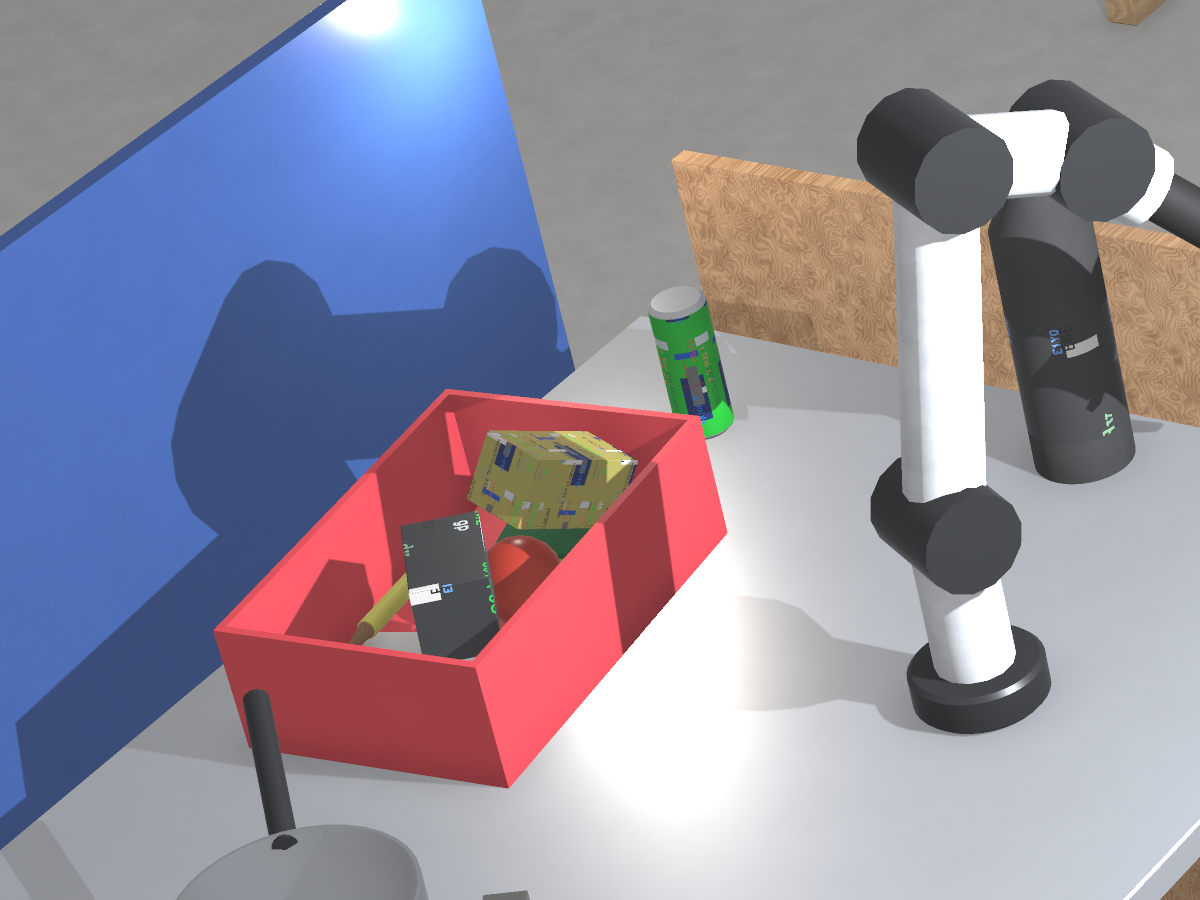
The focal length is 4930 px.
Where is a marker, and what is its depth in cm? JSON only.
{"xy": [382, 612], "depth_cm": 413.4}
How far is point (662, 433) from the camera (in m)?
4.229
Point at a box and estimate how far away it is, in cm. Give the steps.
Location: (549, 478)
Opposite edges: (472, 480), (631, 480)
Size in pixels = 631 - 472 = 159 px
Actual size ≈ 14.2 cm
Depth = focal length × actual size / size in pixels = 4930 × 14.2 / 159 = 440.3 cm
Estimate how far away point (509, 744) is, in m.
3.998
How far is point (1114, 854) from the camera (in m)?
3.750
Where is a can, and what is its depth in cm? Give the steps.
Location: (690, 358)
Opposite edges: (673, 288), (708, 438)
Size in pixels = √((708 - 673)² + (438 - 288)²) = 154 px
Actual size ≈ 14.0 cm
Depth = focal length × actual size / size in pixels = 4930 × 14.0 / 154 = 448.2 cm
